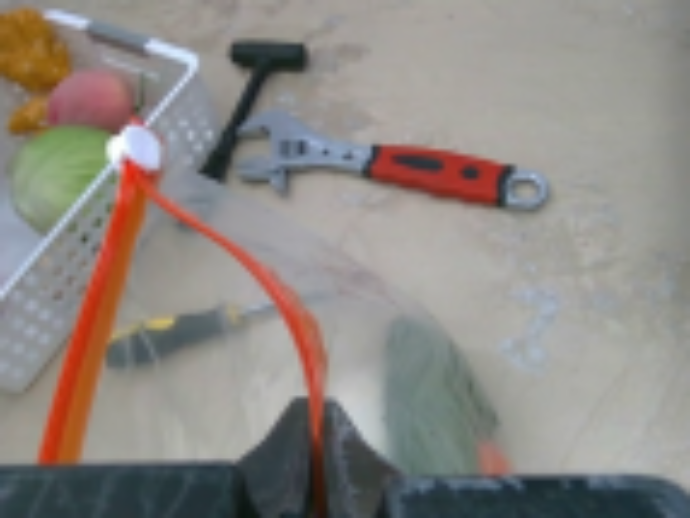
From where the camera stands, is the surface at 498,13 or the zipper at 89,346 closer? The zipper at 89,346
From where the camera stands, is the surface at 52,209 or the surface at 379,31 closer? The surface at 52,209
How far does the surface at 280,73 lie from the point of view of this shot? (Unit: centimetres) Around 53.7 centimeters
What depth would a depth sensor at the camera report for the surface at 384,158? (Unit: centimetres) Around 44.2 centimeters
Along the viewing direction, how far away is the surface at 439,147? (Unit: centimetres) Around 45.6 centimeters
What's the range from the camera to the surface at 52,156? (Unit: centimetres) Around 41.0 centimeters
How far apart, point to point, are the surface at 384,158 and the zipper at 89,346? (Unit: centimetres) Around 31.8 centimeters
